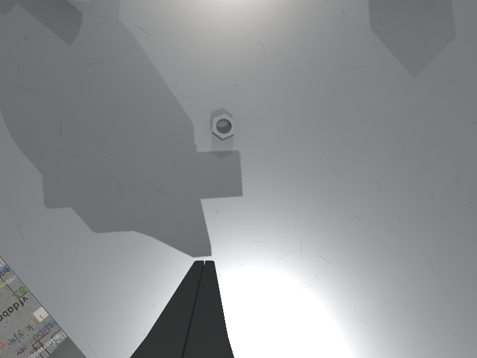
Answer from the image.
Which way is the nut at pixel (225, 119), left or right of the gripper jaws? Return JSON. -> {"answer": "right"}
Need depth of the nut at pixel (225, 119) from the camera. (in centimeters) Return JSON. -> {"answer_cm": 15.4}
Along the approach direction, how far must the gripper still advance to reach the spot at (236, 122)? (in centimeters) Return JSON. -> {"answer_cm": 3.5}
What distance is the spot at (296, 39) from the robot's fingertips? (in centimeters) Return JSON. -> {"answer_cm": 14.7}
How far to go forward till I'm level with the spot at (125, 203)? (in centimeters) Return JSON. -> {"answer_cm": 1.3}
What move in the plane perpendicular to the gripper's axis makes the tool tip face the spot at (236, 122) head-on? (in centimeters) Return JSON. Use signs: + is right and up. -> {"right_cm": 1.8, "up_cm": 7.5}
